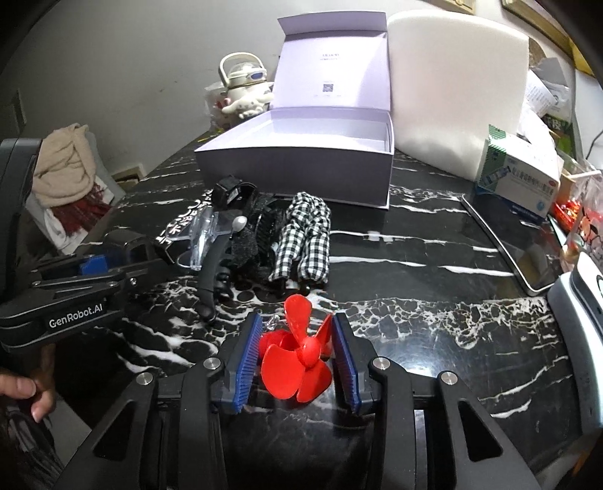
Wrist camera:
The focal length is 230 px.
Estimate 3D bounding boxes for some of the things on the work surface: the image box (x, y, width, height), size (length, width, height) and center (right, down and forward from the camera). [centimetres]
- black and white checkered scrunchie: [269, 192, 62, 91]; [8.2, 3.5, 3.0]; [0.4, -0.5, 17.3] cm

